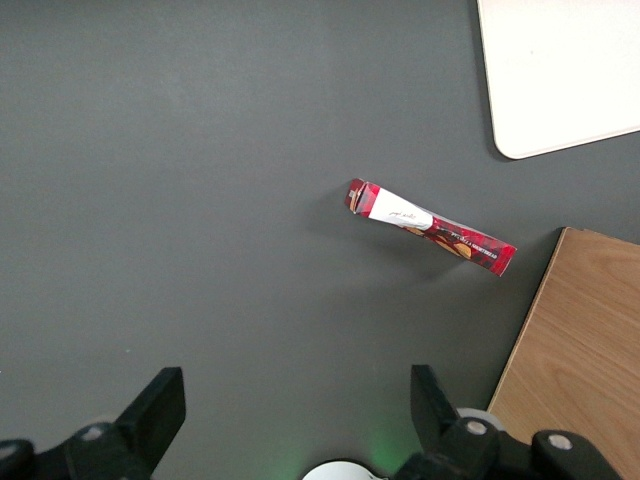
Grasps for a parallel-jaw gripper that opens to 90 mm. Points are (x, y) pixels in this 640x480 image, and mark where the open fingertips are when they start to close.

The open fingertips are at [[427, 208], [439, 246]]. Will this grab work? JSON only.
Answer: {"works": false, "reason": "slips"}

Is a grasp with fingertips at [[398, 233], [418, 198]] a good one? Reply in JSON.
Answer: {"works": true}

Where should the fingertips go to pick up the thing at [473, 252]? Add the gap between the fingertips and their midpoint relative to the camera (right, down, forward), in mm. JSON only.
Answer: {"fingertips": [[423, 246], [443, 208]], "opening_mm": 54, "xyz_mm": [143, -23, 502]}

